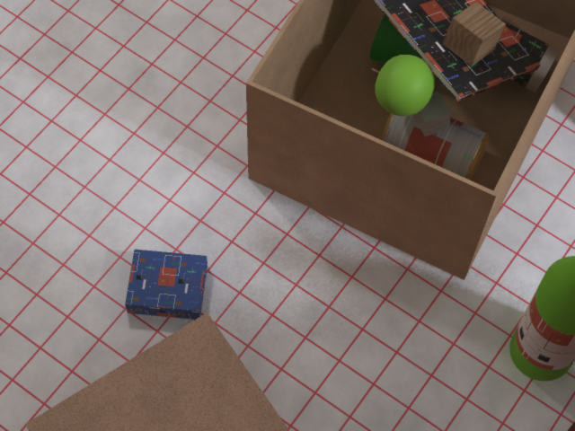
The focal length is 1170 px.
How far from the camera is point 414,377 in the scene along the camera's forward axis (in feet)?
4.514

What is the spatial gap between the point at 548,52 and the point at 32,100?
2.207 ft

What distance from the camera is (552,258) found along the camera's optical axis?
4.754 feet

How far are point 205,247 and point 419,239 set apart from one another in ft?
0.862

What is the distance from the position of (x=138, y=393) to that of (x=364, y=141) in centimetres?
37.4

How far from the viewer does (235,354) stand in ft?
4.345

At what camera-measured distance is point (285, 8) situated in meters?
1.613

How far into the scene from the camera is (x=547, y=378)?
1368 millimetres

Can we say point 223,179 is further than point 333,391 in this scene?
Yes

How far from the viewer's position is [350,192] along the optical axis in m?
1.388

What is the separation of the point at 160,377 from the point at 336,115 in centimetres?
43.5

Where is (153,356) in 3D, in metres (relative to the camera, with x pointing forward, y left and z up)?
(1.321, 0.151, -0.159)

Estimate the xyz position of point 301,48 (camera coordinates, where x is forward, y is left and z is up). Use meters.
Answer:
(1.431, -0.017, 0.204)

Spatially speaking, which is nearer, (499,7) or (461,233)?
(461,233)

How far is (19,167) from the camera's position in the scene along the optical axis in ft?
4.900

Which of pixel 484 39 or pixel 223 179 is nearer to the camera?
pixel 484 39

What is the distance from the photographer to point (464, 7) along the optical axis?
1.449 metres
